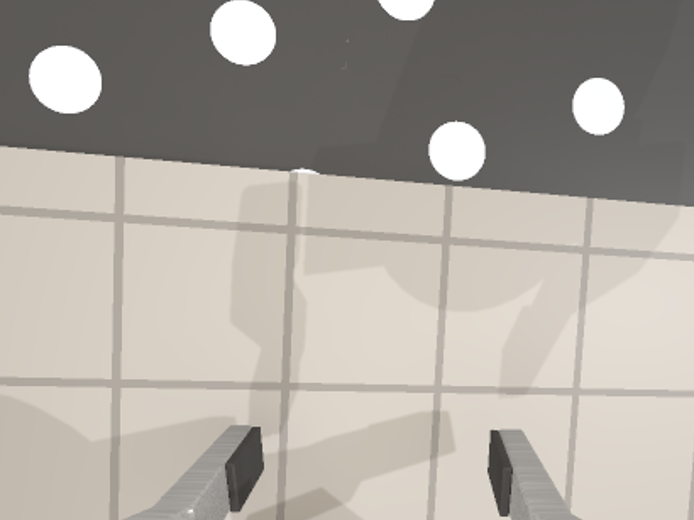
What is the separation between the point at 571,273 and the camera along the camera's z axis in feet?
0.377

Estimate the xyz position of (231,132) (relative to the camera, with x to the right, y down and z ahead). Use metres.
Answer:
(-0.031, -0.035, 0.124)

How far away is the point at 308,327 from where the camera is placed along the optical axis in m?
0.118

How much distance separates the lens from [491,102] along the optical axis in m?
0.121

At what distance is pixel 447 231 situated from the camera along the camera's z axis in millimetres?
118

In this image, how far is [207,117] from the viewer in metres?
0.125

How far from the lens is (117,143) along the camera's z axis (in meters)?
0.125

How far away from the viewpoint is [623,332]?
0.113m

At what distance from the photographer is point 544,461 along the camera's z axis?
0.111 metres

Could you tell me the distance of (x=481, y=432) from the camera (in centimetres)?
11.3

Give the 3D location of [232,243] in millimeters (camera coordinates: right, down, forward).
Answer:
(-31, -3, 120)
